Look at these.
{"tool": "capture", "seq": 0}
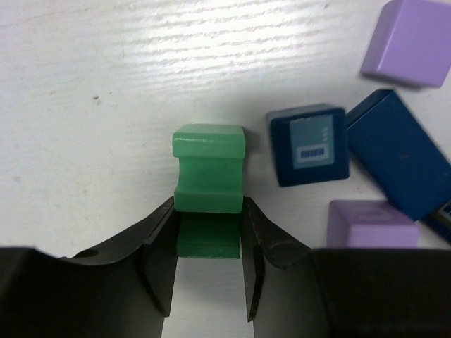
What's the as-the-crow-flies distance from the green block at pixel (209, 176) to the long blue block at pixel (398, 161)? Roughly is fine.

9cm or so.

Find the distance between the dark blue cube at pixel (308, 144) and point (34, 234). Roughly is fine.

They're about 17cm apart.

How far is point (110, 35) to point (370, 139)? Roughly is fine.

About 13cm.

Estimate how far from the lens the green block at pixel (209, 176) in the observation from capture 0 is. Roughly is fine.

That's 12cm.

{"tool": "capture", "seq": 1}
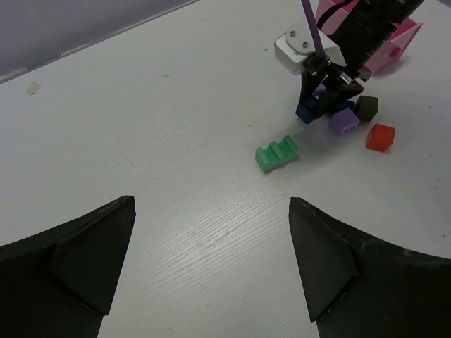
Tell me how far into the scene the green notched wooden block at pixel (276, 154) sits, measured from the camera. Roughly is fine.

I'd say 42cm.

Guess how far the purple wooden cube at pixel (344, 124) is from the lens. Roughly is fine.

Depth: 43cm.

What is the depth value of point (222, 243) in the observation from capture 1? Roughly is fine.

39cm or so.

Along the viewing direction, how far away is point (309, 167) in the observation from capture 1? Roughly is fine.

Looks like 44cm.

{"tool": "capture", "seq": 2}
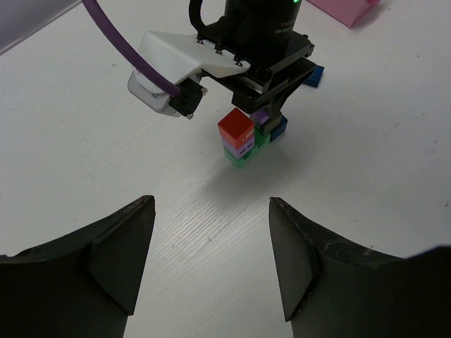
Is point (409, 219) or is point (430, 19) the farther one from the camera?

The more distant is point (430, 19).

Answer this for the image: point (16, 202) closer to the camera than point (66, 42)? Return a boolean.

True

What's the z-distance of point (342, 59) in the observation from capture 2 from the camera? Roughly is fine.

Estimated at 42cm.

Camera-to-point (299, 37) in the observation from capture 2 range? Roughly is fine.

Its depth is about 25cm.

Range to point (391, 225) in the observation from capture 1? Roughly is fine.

Maybe 39cm.

